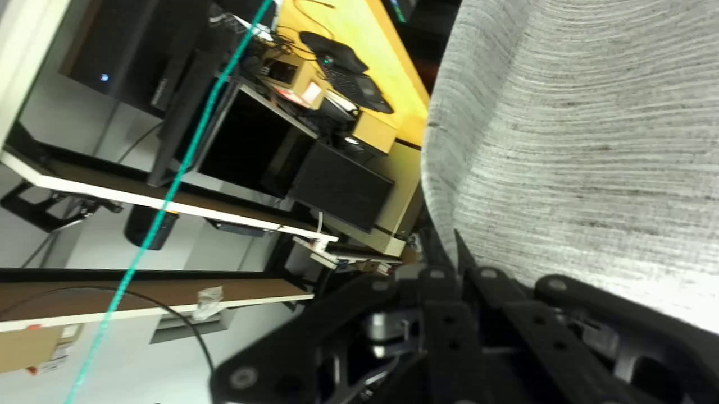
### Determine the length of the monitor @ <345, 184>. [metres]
0.566 metres

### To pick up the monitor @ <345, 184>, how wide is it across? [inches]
13.6 inches

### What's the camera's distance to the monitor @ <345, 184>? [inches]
95.4 inches

